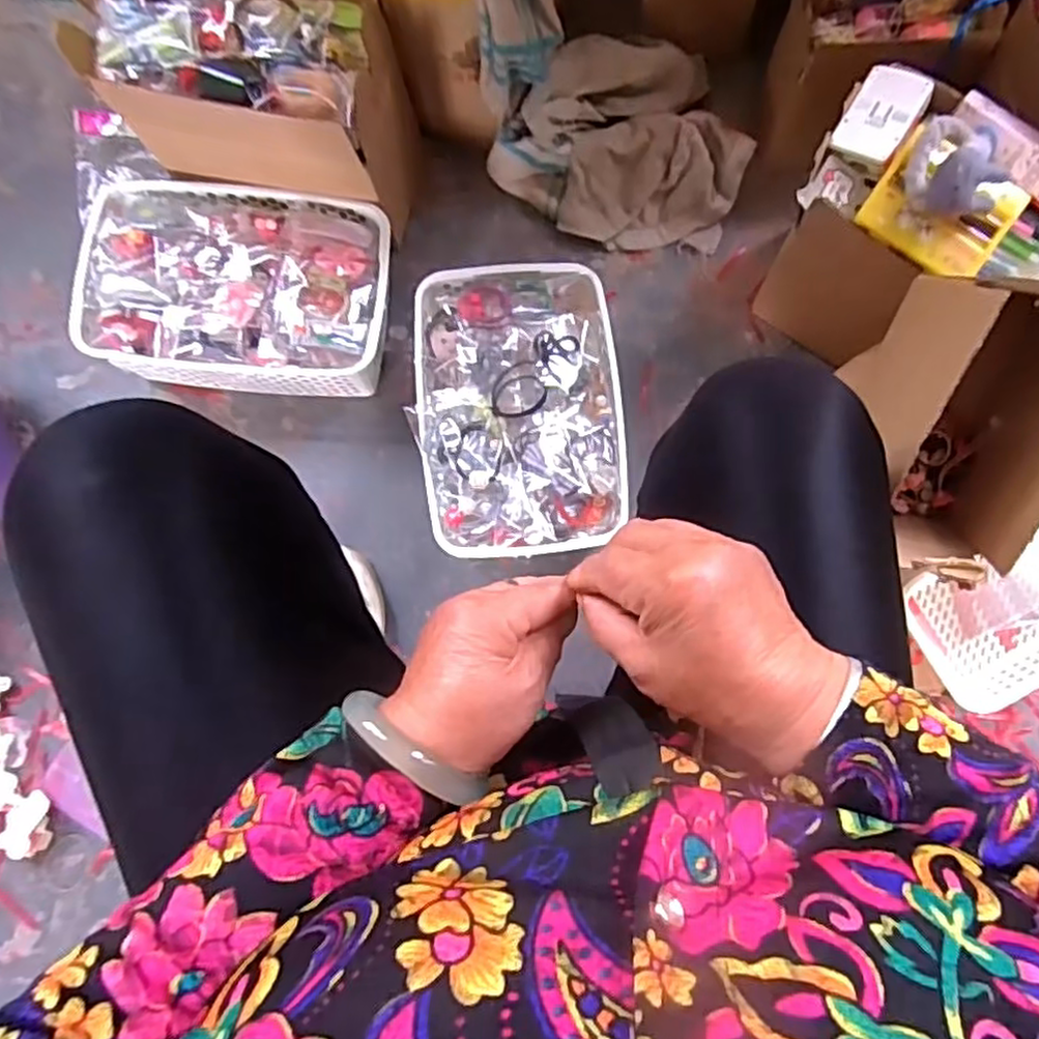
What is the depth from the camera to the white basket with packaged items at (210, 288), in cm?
76.0
